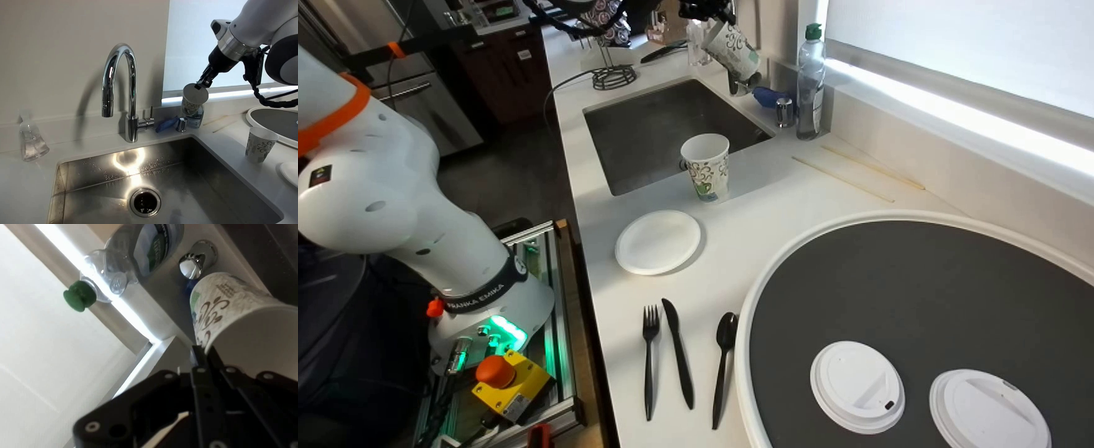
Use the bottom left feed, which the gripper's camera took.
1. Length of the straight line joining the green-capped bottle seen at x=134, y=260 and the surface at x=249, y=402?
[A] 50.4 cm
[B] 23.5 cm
B
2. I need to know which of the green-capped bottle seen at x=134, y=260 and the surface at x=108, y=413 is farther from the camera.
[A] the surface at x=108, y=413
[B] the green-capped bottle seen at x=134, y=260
B
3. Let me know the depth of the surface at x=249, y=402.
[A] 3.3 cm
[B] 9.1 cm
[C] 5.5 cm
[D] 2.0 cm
B
